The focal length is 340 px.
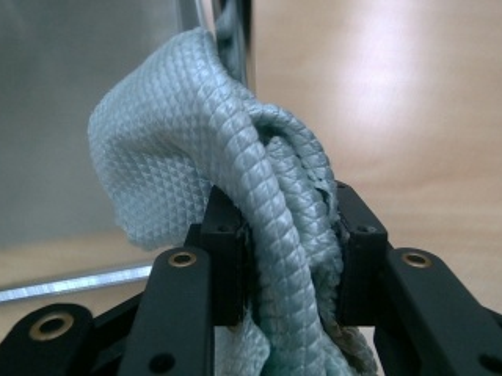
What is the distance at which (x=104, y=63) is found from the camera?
0.930 ft

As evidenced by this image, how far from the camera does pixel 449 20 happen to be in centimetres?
31.1

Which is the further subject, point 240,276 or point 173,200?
point 173,200

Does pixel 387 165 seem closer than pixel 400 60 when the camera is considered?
Yes

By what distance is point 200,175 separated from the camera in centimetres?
10.1

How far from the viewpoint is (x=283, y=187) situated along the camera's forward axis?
0.086 m

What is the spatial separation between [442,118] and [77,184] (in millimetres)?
241

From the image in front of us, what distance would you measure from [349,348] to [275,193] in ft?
0.137

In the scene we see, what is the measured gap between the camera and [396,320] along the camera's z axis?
64mm

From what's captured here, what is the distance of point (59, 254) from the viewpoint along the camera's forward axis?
0.176 metres

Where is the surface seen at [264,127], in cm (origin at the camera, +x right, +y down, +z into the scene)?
(0.3, -1.6, 8.9)

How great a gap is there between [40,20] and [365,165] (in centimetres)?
33.9

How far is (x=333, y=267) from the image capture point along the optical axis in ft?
0.256

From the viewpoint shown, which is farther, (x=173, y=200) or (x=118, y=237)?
(x=118, y=237)

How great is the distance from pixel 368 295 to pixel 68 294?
145 millimetres

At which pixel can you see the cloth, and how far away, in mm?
(187, 141), 92 mm

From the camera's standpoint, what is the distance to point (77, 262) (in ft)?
0.566

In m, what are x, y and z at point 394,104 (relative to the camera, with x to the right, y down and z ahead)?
(0.102, -0.060, 0.241)
